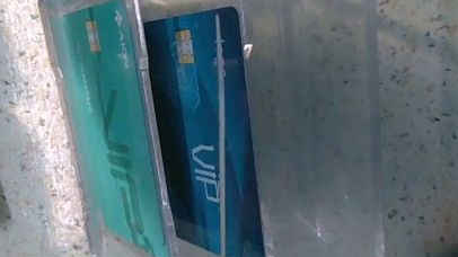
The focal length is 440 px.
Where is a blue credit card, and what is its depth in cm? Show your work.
Location: (179, 42)
Endpoints: (190, 14), (218, 252)
Size in the image = √((218 − 190)² + (252 − 14)²) = 240 px
Actual size ≈ 8.3 cm
Distance = focal length × actual size / size in the image = 440 × 8.3 / 240 = 15.2 cm
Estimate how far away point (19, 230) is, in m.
0.214
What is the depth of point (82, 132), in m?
0.187
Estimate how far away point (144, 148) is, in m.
0.150
